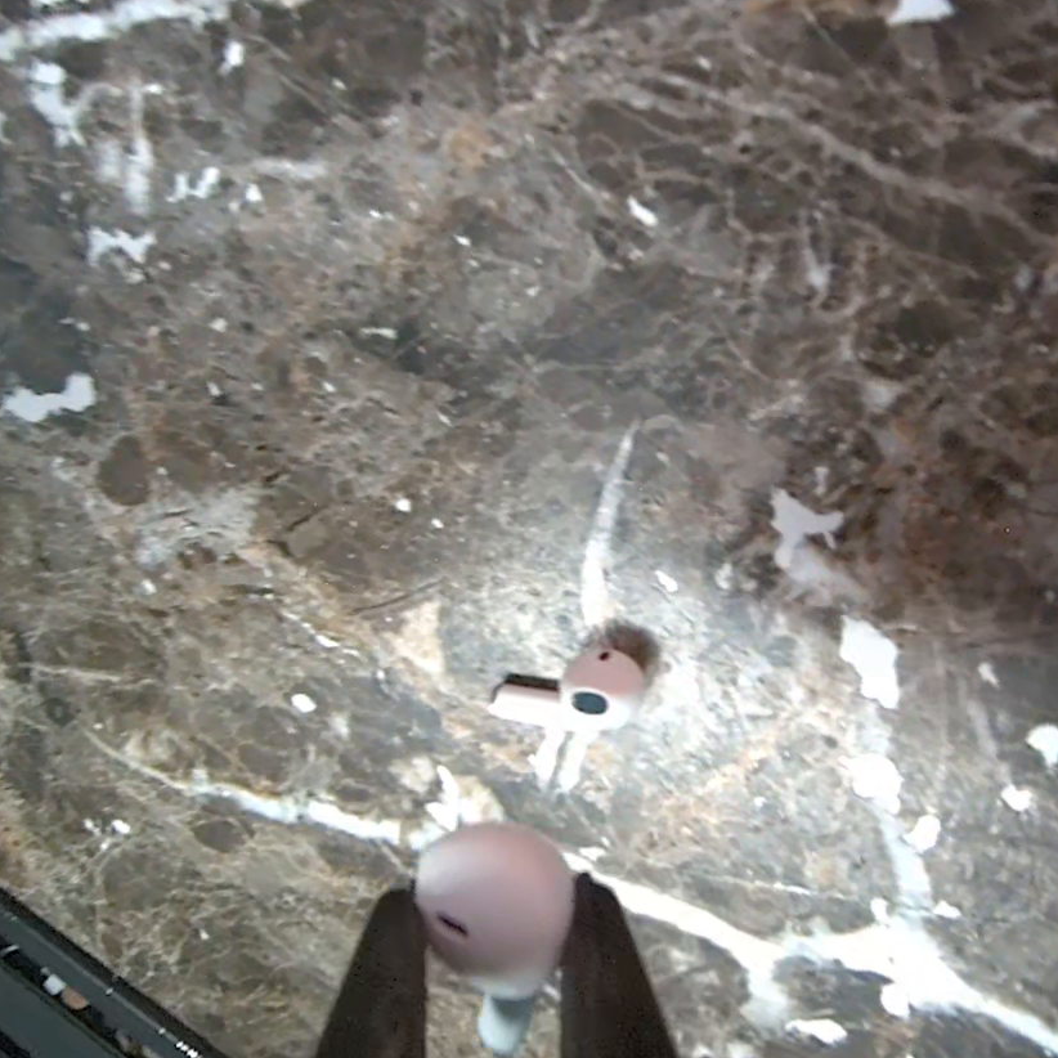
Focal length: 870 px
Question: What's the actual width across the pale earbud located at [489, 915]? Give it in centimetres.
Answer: 1.4

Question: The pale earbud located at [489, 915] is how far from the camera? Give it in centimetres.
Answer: 8.4

